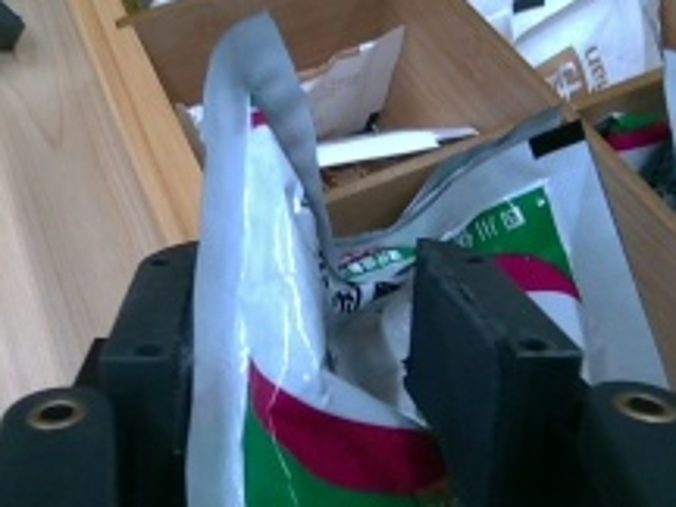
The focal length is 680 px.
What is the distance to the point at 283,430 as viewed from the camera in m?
0.075

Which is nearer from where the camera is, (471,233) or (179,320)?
(179,320)

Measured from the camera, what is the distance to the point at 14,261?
204mm

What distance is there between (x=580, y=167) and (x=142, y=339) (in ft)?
0.299

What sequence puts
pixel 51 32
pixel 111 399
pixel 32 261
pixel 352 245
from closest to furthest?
pixel 111 399 → pixel 352 245 → pixel 32 261 → pixel 51 32

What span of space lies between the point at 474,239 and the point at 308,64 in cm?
7.9

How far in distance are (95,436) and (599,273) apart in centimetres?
10.3

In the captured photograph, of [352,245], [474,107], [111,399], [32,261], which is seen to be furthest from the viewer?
[32,261]

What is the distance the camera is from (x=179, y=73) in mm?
168

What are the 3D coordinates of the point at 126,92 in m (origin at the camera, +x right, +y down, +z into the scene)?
(-0.045, -0.034, 0.141)

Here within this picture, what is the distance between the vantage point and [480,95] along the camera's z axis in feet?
0.515

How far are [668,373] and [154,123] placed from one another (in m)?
0.109

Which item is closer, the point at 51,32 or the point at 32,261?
the point at 32,261

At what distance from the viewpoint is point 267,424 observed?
74mm

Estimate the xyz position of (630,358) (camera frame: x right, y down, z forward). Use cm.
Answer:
(5.5, 2.0, 13.6)

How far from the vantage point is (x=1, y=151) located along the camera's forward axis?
230mm

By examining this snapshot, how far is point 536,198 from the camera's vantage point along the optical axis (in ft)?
0.431

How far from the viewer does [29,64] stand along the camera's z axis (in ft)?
0.838

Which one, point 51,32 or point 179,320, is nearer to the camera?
point 179,320

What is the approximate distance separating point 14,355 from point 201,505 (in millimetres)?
140

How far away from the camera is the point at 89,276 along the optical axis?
202 mm

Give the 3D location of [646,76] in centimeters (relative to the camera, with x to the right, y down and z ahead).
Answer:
(5.9, -3.4, 13.9)
